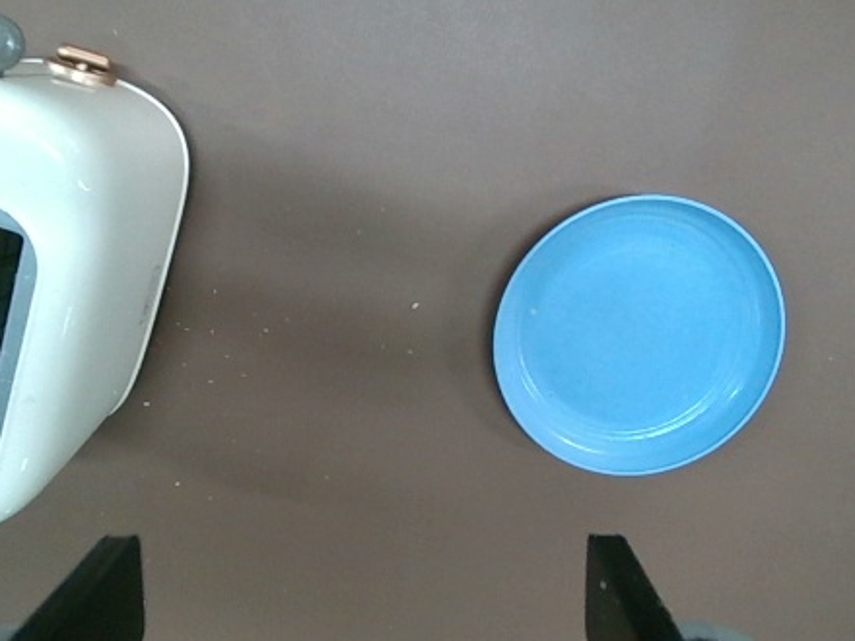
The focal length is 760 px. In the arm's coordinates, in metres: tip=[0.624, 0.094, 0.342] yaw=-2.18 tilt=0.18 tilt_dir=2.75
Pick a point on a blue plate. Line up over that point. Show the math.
Blue plate: pixel (638, 325)
Where the gripper would land: (378, 225)
Gap right in the picture ≈ 0.178 m
Gap up in the picture ≈ -0.073 m
Picture right, in the arm's axes = (cos(yaw), sin(yaw)) = (cos(-2.18), sin(-2.18)) = (-0.572, -0.820)
Picture up, in the arm's axes = (-sin(yaw), cos(yaw)) = (0.820, -0.572)
Move = gap right · picture right + gap up · picture up = 0.178 · (-0.572, -0.820) + (-0.073) · (0.820, -0.572) = (-0.162, -0.104) m
New position = tip + move = (0.624, 0.094) + (-0.162, -0.104) = (0.462, -0.010) m
Distance to move = √((-0.162)² + (-0.104)²) = 0.193 m
Lined up before the move (within 0.02 m)? 0.193 ≥ 0.02, so no
